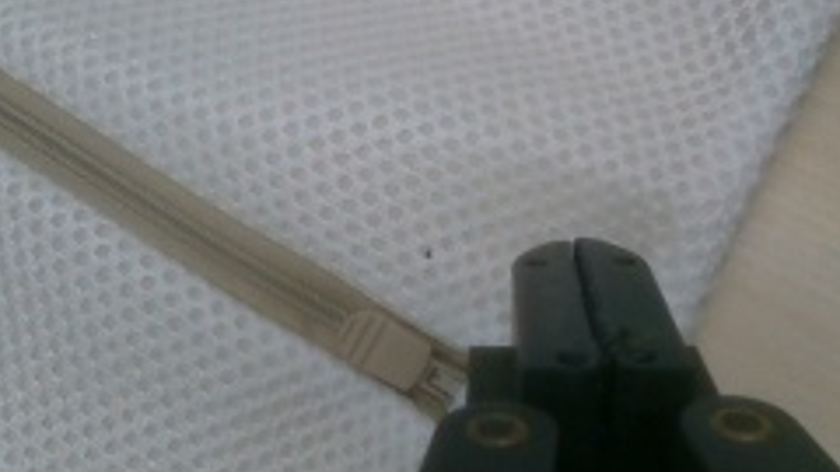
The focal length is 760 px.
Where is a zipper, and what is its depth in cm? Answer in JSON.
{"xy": [222, 249], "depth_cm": 14.3}
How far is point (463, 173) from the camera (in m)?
0.140
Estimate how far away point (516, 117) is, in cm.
14.2
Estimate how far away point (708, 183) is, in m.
0.133
